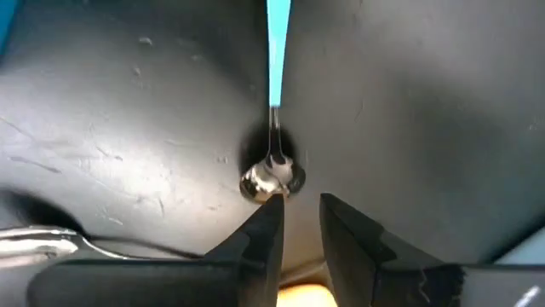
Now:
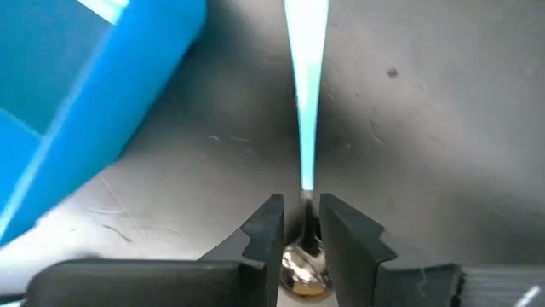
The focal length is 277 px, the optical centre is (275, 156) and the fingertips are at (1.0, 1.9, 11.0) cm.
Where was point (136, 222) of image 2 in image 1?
[57, 151]
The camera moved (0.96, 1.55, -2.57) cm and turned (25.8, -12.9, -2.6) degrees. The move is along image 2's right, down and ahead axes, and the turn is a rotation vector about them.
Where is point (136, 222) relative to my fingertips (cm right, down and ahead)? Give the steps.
Match in image 1: (57, 151)
Lens distortion: small
Corrected for the turn = (57, 151) rotated by (-25.8, 12.9, 2.6) degrees = (129, 267)
Shift in y = 267 − 222 = 45 px
Pixels from centre = 267 − 156 = 111 px
Depth = (focal length × move down − pixels from centre × move ahead) / shift = (277 × 1.55 − 111 × (-2.57)) / 45 = (429.35 − (-285.27)) / 45 = 714.62 / 45 = 15.9 cm
Right of the camera = (x − centre x) × depth / focal length = (136 − 275) × 15.9 / 277 = -8.0 cm
Down from the camera = (y − centre y) × depth / focal length = (222 − 156) × 15.9 / 277 = 3.8 cm
Offset = (right, down, depth) − fingertips = (-8.0, 3.8, 15.9) − (1.0, 1.9, 11.0) = (-9.0, 1.9, 4.9) cm
Between the fingers? no
